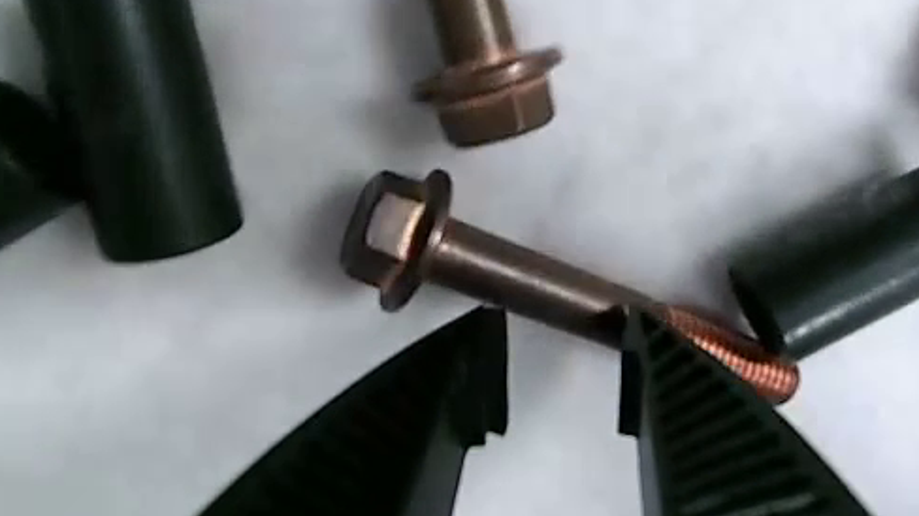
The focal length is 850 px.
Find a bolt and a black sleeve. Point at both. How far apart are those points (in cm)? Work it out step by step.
Bolt: at (511, 268), depth ≈ 12.1 cm
Black sleeve: at (857, 257), depth ≈ 12.3 cm
Gap in the image plane ≈ 5.0 cm
Depth gap = 12.3 - 12.1 = 0.2 cm
Distance = sqrt(gap in the image plane^2 + depth gap^2) = sqrt(5.0^2 + 0.2^2) = 5.0 cm
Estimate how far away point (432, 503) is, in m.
0.101
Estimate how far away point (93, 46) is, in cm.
9.7
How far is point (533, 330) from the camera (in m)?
0.131
